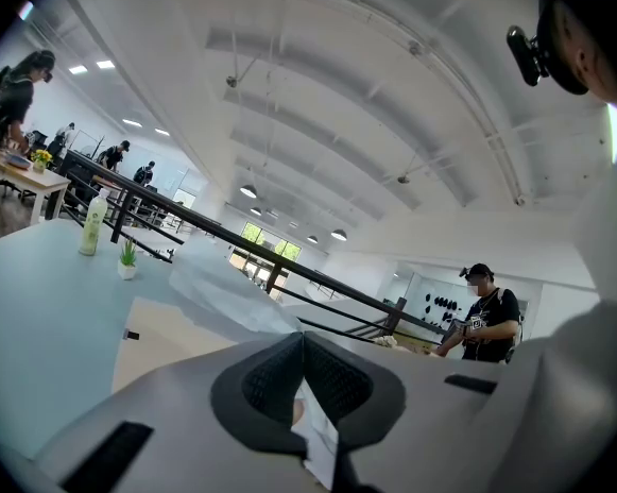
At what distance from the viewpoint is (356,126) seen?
2.700 m

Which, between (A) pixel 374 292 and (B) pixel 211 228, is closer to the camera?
(B) pixel 211 228

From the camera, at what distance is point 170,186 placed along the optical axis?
163.09 inches

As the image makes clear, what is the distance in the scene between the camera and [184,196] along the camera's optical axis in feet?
14.762

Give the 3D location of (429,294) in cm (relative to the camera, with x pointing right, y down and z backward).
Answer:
(395.8, 152.2, -441.1)

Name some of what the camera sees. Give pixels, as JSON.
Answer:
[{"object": "paper", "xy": [226, 296]}]

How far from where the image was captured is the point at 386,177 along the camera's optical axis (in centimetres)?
371.1

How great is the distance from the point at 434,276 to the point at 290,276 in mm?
6029

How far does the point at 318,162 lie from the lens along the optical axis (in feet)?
14.108

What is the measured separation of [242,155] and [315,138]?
3122 mm

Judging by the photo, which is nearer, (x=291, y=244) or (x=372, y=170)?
(x=372, y=170)

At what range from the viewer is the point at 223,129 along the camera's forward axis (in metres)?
3.746

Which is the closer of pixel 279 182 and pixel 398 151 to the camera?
pixel 398 151

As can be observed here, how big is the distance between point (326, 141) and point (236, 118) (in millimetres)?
2607

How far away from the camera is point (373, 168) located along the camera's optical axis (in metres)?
3.622

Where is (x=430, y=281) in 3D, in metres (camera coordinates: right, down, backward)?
(4.133, 1.113, -4.630)

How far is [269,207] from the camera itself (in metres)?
6.997

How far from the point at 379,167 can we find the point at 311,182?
7.721 feet
